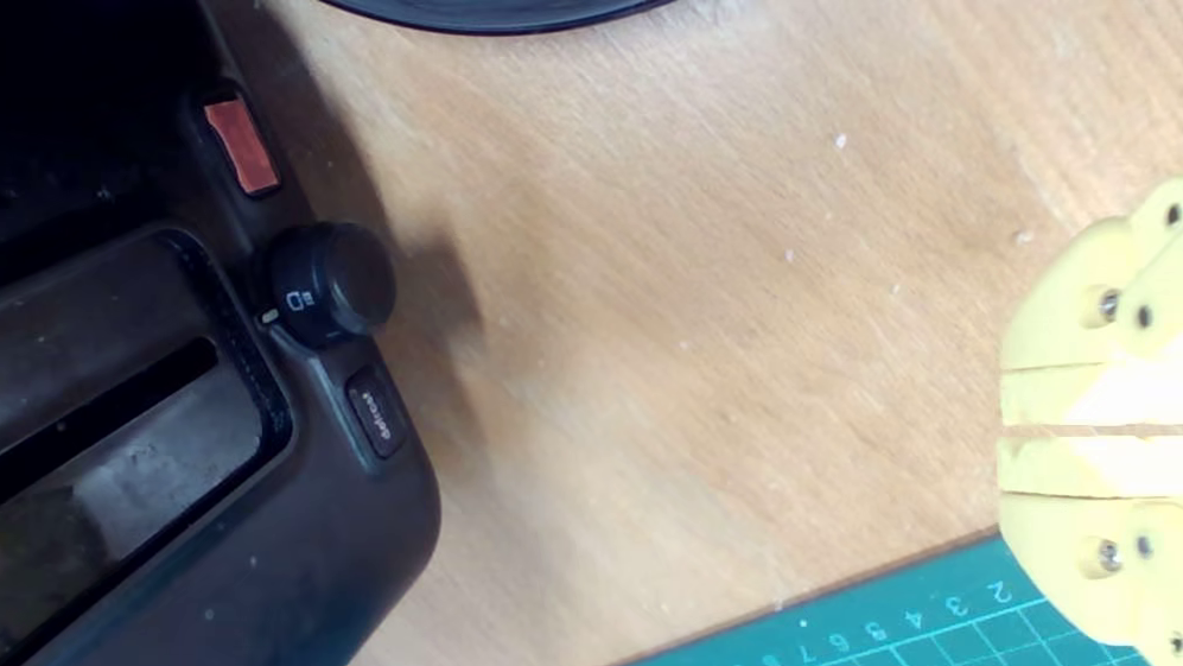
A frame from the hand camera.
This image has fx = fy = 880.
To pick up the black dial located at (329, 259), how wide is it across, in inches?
Somewhere near 1.5 inches.
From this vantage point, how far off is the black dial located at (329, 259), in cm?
It's about 25.3 centimetres away.
